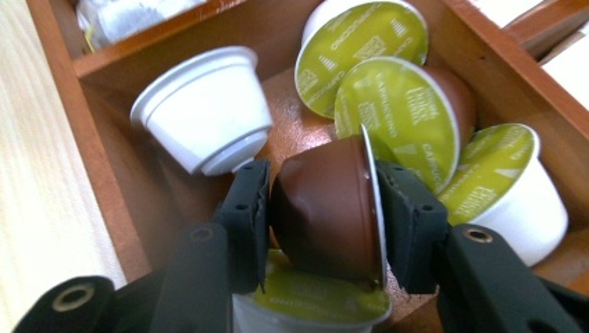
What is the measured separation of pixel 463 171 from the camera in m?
0.094

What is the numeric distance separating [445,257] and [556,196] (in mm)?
53

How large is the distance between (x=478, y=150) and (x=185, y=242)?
9.4 centimetres

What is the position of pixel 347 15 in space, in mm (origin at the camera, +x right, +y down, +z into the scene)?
(19, -52, 103)

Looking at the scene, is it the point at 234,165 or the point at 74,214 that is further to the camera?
the point at 74,214

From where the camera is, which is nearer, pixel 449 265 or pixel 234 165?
pixel 449 265

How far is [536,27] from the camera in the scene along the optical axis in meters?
0.099

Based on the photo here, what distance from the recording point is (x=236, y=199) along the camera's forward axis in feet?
0.244

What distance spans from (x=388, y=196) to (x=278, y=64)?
9.2cm

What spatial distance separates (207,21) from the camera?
0.105 meters

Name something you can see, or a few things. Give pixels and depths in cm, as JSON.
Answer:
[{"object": "white capsule", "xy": [203, 117], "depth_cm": 9.9}, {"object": "brown coffee capsule", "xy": [322, 208], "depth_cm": 7.4}]

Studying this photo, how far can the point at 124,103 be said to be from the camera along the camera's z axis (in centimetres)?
11.2

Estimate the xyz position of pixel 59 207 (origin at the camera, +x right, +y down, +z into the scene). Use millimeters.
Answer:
(-106, 19, 135)

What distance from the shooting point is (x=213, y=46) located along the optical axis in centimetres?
11.4

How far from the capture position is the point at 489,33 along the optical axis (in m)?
0.096

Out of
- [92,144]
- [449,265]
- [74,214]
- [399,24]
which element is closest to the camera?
[449,265]

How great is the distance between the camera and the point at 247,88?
0.107 metres

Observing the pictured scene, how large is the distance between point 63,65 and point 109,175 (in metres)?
0.044
